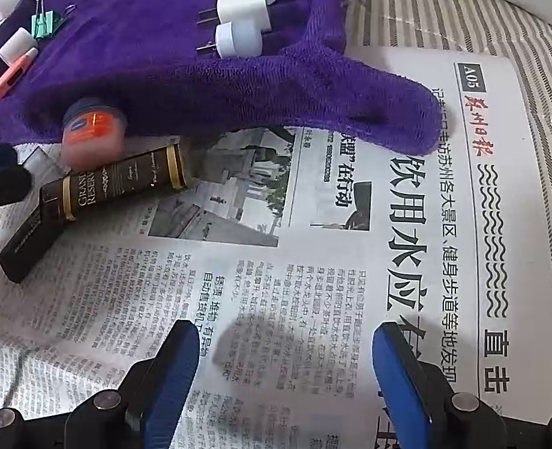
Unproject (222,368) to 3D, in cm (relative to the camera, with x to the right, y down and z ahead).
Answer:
(-2.0, 5.2, 12.7)

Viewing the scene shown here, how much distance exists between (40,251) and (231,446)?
13.5 centimetres

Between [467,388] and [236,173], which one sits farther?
[236,173]

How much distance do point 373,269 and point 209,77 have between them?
0.106 m

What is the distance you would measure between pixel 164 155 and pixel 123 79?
44 millimetres

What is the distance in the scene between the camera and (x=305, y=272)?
140mm

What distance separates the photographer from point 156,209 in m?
0.166

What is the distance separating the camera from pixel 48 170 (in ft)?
0.639

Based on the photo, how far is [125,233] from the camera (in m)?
0.164

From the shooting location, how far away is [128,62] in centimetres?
21.7

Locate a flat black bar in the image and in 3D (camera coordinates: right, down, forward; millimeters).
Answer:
[30,244], at (-127, 9, 161)

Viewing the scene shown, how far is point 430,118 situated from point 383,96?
0.023 metres

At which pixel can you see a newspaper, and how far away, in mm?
(279,281), 140 mm

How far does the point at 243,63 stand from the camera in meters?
0.144

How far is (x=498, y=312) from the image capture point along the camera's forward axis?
0.119m

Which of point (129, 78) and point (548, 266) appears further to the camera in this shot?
point (129, 78)

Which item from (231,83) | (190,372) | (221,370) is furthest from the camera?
(231,83)

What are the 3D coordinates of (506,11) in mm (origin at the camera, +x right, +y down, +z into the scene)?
(166, -158, 198)

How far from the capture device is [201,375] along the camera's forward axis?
0.415 feet
